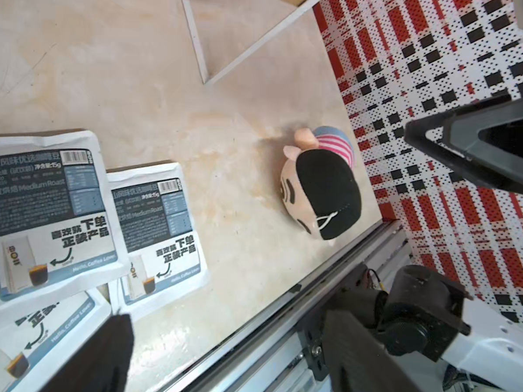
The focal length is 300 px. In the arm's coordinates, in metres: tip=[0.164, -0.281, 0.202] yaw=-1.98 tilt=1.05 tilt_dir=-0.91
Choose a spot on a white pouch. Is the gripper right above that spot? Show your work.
White pouch: pixel (49, 249)
Where the gripper would land: (72, 308)
Error right in the picture ~ -0.026 m
Error up in the picture ~ 0.038 m
Picture right, in the arm's axes = (cos(yaw), sin(yaw)) = (cos(-1.98), sin(-1.98)) = (-0.398, -0.917)
Picture up, in the arm's axes = (-sin(yaw), cos(yaw)) = (0.917, -0.398)
Move = error right * picture right + error up * picture up = -0.026 * (-0.398, -0.917) + 0.038 * (0.917, -0.398) = (0.045, 0.009) m
Target = tip + move = (0.164, -0.281) + (0.045, 0.009) = (0.209, -0.272) m
Length of the move = sqrt(0.045**2 + 0.009**2) = 0.046 m
Lined up (within 0.02 m)? 0.046 >= 0.02, so no
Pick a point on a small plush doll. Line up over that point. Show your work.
Small plush doll: pixel (321, 194)
Where the gripper would land: (72, 308)
Error right in the picture ~ 0.241 m
Error up in the picture ~ 0.113 m
Picture right, in the arm's axes = (cos(yaw), sin(yaw)) = (cos(-1.98), sin(-1.98)) = (-0.398, -0.917)
Picture up, in the arm's axes = (-sin(yaw), cos(yaw)) = (0.917, -0.398)
Move = error right * picture right + error up * picture up = 0.241 * (-0.398, -0.917) + 0.113 * (0.917, -0.398) = (0.008, -0.266) m
Target = tip + move = (0.164, -0.281) + (0.008, -0.266) = (0.172, -0.547) m
Length of the move = sqrt(0.008**2 + (-0.266)**2) = 0.266 m
Lined up already (within 0.02 m)? 0.266 >= 0.02, so no
